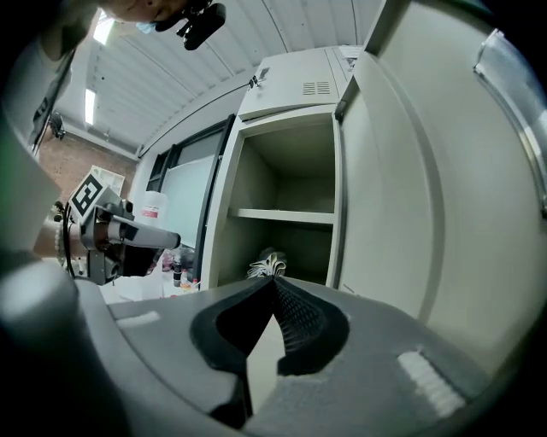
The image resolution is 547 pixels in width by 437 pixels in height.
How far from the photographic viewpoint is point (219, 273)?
286 millimetres

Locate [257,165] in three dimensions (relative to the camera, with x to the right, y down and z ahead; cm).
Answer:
(-5.8, -18.0, 45.0)

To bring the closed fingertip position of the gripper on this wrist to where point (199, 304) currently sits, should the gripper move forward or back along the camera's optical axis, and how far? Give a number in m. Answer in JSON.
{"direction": "back", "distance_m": 0.054}

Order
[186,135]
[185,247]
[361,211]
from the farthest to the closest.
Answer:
1. [186,135]
2. [185,247]
3. [361,211]

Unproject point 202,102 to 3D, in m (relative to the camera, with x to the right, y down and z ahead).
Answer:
(-1.061, -1.662, 1.412)

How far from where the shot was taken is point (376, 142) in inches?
4.41

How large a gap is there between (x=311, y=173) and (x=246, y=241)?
0.401m

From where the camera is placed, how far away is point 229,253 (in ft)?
1.080

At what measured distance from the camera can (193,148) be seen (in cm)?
205.5

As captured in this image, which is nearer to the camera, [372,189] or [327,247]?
[372,189]

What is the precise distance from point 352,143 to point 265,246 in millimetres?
489

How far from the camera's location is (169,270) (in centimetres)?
131.1

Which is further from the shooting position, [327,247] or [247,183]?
[327,247]

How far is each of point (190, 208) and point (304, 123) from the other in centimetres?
178.0

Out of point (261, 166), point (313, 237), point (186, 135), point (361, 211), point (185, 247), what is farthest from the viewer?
point (186, 135)

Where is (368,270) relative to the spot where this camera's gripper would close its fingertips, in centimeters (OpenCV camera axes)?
(10.6, 0.5, 0.5)

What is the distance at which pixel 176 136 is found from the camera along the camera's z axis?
2.035 metres

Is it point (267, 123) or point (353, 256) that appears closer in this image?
point (353, 256)

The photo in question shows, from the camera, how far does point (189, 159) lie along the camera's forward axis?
6.634 ft

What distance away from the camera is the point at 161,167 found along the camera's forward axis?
2493mm

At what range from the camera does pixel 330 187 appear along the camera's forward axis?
0.575 m

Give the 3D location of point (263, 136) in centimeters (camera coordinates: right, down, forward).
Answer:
(-2.8, -21.9, 33.2)

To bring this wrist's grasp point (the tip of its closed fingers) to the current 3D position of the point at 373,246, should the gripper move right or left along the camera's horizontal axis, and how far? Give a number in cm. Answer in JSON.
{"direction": "right", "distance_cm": 10.9}

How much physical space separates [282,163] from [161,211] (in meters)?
1.379

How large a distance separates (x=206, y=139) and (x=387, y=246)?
2.597 m

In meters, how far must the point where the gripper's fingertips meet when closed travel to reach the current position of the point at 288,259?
0.528

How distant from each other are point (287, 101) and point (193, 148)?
255.1 centimetres
